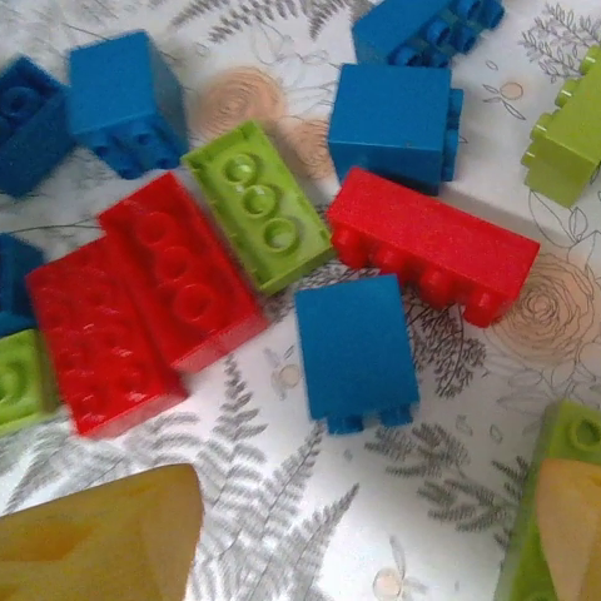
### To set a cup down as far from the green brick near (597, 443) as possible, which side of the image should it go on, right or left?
left

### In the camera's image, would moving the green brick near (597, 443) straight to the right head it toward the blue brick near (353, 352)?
no

